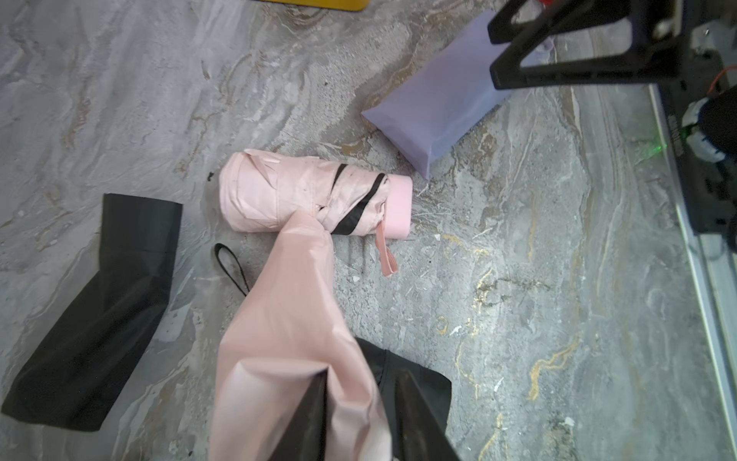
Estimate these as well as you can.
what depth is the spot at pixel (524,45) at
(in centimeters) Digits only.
14.5
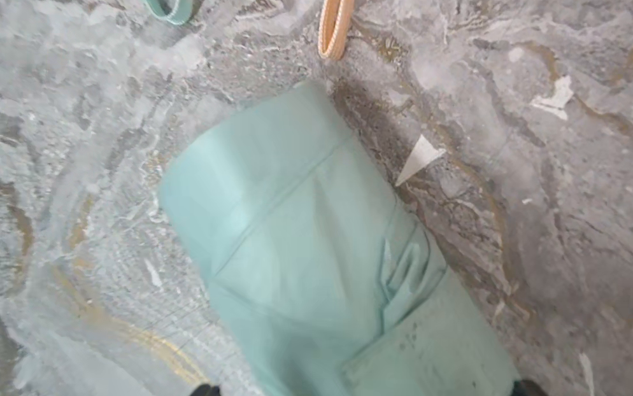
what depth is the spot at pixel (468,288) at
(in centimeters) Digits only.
14.2
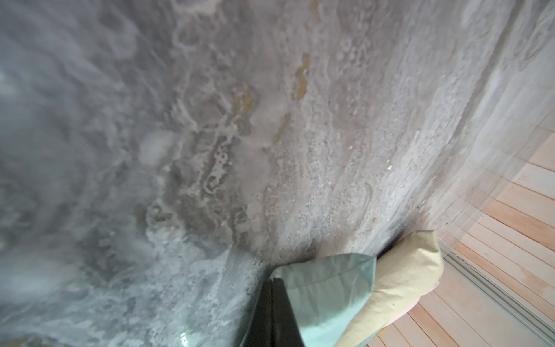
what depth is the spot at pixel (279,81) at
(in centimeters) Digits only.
5.6
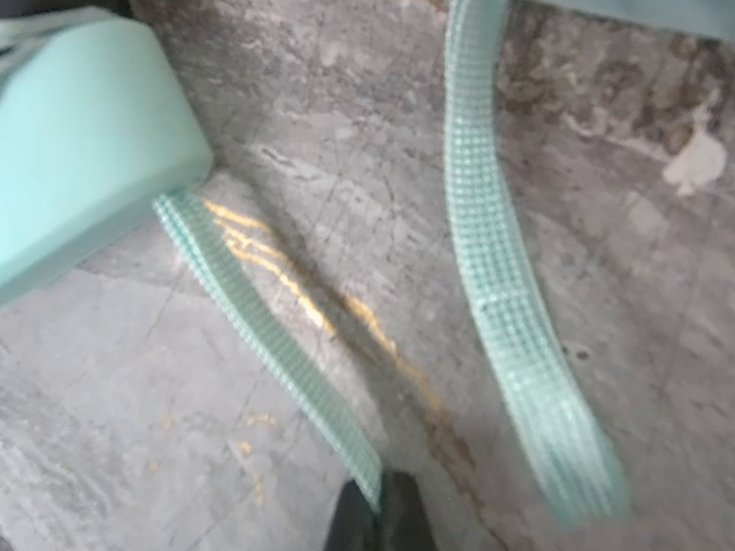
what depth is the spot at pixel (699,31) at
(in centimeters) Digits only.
7.9
